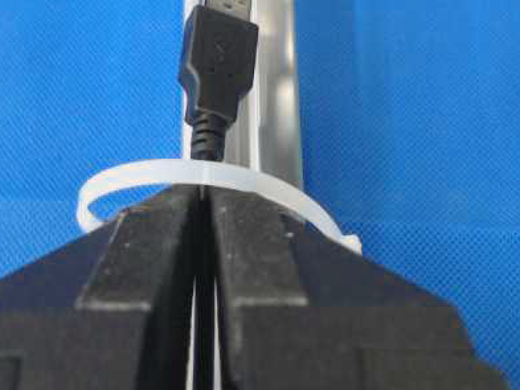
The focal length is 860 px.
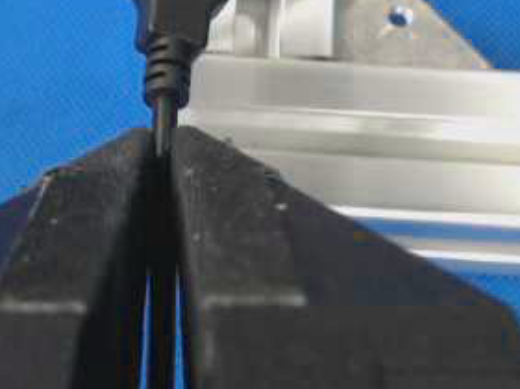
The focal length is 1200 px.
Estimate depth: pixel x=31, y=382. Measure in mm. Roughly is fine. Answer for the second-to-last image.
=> ~72mm
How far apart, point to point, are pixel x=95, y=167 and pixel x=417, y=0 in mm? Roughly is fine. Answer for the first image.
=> ~114mm
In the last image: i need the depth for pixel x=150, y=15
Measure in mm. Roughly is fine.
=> ~163mm
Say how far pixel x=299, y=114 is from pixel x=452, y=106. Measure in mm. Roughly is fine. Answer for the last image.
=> ~28mm
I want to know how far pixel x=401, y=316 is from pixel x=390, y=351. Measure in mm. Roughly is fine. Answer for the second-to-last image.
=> ~6mm
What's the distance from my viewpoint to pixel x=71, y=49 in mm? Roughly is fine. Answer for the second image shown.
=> ~251mm
